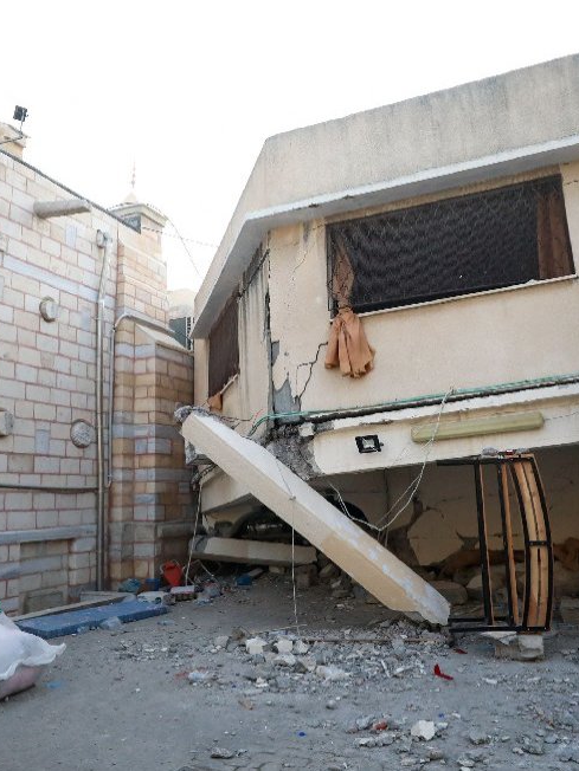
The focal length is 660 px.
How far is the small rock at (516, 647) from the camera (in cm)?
507.0
